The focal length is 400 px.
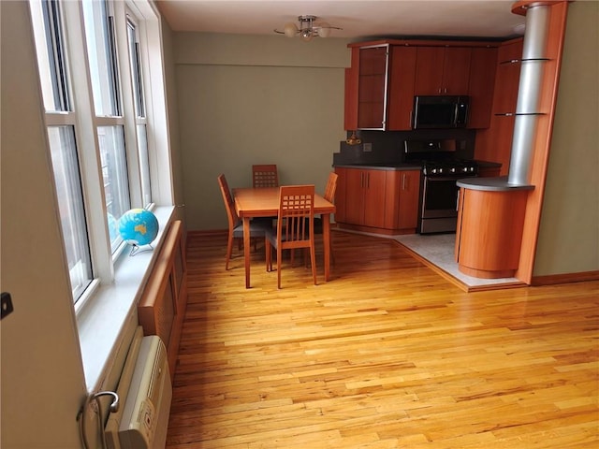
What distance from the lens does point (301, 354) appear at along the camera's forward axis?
255 cm

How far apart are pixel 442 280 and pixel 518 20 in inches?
110

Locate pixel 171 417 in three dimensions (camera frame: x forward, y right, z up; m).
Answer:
(2.01, -0.64, -0.97)

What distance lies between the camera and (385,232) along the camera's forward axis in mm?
5133

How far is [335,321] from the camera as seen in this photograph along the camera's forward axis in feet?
9.80

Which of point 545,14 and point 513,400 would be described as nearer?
point 513,400

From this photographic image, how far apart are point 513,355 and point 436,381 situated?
2.04 ft

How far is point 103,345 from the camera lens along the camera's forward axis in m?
1.37

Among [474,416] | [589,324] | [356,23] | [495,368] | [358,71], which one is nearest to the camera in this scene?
[474,416]

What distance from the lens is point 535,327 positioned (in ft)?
9.46

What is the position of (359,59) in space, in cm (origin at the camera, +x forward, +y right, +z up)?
(501, 75, 206)

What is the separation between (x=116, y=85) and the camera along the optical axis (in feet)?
8.87

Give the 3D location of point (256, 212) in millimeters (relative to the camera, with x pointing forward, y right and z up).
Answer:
(3414, -362, 99)

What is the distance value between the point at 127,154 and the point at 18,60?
6.78 ft

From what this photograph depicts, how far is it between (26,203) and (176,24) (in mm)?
4052

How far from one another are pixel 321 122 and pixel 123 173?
3.03m

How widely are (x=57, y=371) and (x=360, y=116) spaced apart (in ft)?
15.6

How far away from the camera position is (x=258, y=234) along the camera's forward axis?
373cm

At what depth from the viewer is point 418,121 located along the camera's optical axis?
16.6 feet

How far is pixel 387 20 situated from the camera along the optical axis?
4102 mm

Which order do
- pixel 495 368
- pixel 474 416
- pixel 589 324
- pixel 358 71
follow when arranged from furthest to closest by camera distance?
pixel 358 71 → pixel 589 324 → pixel 495 368 → pixel 474 416

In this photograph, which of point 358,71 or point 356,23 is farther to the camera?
point 358,71

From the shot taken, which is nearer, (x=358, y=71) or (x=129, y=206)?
(x=129, y=206)
